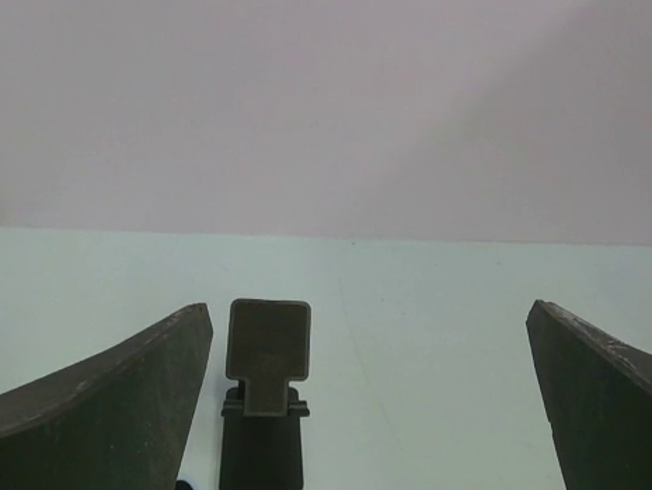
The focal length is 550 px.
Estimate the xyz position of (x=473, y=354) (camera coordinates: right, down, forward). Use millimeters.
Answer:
(173, 128, 629)

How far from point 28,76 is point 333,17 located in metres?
0.339

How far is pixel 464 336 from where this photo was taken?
0.653m

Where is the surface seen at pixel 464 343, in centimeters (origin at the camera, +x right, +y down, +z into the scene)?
(16.6, 11.7, 64.4)

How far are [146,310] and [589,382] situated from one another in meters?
0.587

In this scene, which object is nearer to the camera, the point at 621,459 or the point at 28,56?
the point at 621,459

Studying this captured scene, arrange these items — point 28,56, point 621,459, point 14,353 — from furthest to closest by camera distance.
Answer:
1. point 28,56
2. point 14,353
3. point 621,459

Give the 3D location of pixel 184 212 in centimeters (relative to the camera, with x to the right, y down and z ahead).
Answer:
(-18.5, -4.3, 74.2)

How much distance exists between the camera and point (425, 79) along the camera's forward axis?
2.210ft

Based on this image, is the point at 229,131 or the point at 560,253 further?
the point at 560,253

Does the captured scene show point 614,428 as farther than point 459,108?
No

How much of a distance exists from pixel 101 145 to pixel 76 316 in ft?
0.674

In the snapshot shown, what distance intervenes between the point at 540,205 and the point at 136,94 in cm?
58.0

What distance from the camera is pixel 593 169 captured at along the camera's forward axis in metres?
0.783

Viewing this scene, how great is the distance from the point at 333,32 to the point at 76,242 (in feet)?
1.350

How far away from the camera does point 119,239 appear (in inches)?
28.83

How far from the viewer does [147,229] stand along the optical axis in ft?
2.459

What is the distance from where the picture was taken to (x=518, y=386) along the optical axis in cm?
59.3

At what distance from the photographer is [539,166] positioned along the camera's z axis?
769mm

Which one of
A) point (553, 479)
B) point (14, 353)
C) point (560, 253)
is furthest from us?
point (560, 253)

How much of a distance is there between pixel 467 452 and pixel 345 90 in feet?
1.420

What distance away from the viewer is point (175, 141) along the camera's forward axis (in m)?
0.683

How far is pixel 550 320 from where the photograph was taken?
12.8cm
